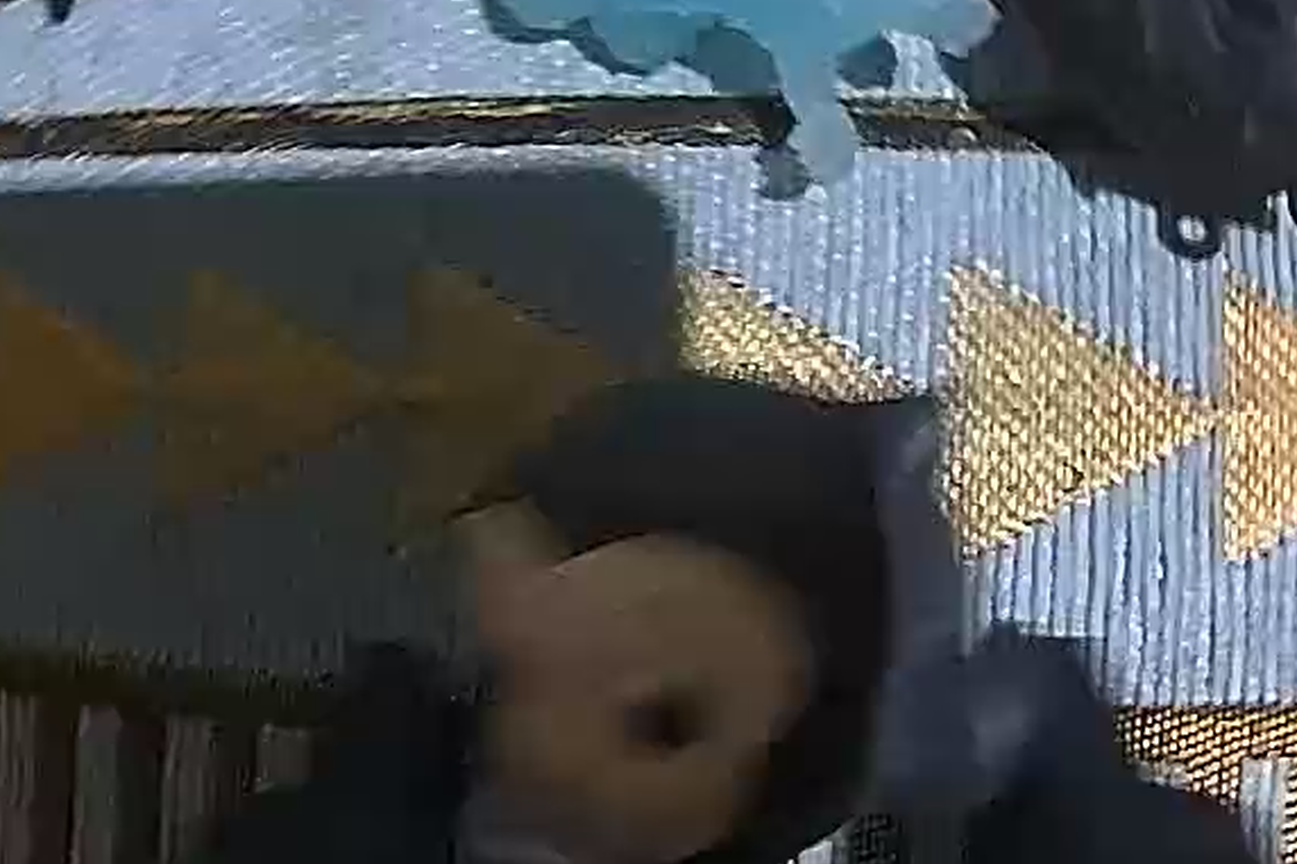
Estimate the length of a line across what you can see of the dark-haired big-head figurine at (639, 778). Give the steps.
Real size ~ 3.0 cm
Opposite edges: (475, 784), (874, 771)
Size in pixels = sqrt((874 - 475)**2 + (784 - 771)**2) = 399 px
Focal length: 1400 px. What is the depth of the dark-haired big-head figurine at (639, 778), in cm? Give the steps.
Distance = focal length * real size / size in pixels = 1400 * 3.0 / 399 = 10.5 cm
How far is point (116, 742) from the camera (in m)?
0.130
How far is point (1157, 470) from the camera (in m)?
0.129
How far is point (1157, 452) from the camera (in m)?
0.129
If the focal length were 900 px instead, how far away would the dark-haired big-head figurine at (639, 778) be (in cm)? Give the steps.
Distance = focal length * real size / size in pixels = 900 * 3.0 / 399 = 6.8 cm
